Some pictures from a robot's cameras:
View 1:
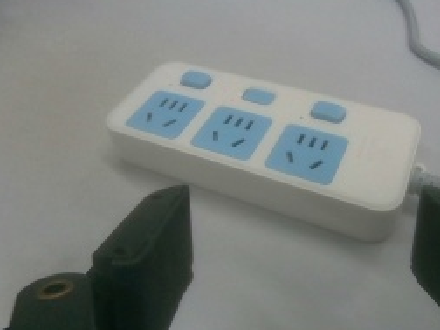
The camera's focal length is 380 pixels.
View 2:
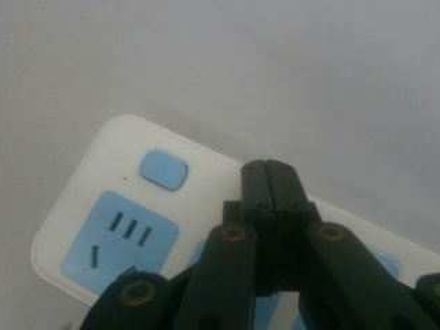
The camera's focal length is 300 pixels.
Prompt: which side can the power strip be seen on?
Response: left

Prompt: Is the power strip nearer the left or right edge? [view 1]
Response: right

